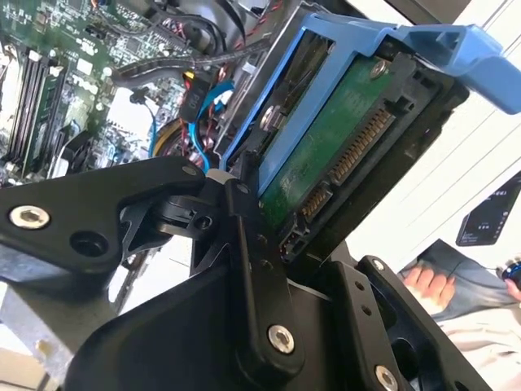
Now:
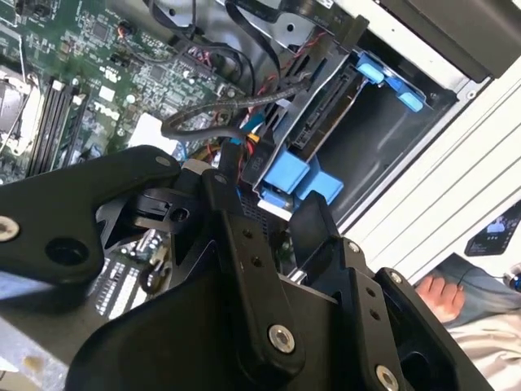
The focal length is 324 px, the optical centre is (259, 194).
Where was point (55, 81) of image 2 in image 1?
[32, 52]
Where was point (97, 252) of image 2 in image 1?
on the gripper
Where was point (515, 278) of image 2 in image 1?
[508, 269]
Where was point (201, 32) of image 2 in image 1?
[176, 4]
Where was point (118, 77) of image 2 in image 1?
[95, 50]
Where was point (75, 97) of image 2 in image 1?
[51, 68]
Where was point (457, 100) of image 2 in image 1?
hidden
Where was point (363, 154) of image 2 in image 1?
hidden
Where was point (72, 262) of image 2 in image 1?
on the gripper
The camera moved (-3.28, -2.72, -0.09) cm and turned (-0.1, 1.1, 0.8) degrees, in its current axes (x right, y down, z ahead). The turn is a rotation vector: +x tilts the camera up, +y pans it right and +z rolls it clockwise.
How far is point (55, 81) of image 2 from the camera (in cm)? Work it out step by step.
Match in image 1: (32, 52)
Lens distortion: small
Corrected for the turn = (32, 52) rotated by (0.1, -1.1, -0.8) degrees = (20, 53)
Disparity in x = 20 - 55 = -35 px
Pixels from centre = 20 - 259 = -239 px
Depth = (focal length * move right - pixels from centre * move ahead) / disparity = (324 * (-3.28) - (-239) * (-0.09)) / (-35) = (-1062.72 - 21.51) / (-35) = -1084.23 / (-35) = 31.0 cm
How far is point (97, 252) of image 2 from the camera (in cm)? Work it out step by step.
Match in image 1: it moves with the camera, so can't triangulate
Depth by eye ≈ 6.7 cm
